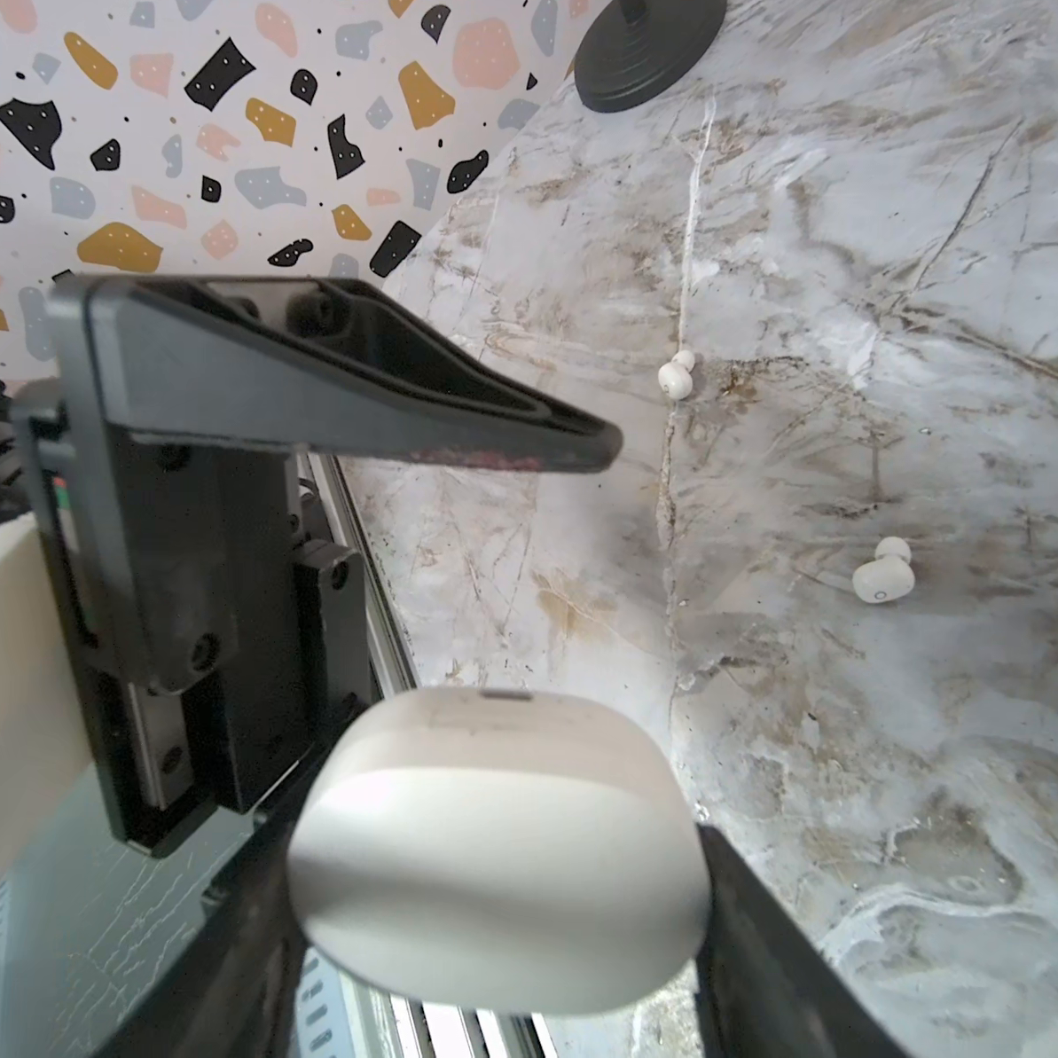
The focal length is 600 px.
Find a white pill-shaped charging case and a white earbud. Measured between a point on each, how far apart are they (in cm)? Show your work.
White pill-shaped charging case: pixel (489, 824), depth ≈ 7.8 cm
White earbud: pixel (677, 373), depth ≈ 32.7 cm
Offset across the image ≈ 15.1 cm
Depth offset = 32.7 - 7.8 = 24.9 cm
Distance = √(offset across the image² + depth offset²) = √(15.1² + 24.9²) = 29.1 cm
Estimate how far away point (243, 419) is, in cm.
8.7
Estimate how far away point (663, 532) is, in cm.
31.4
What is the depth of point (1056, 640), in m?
0.21
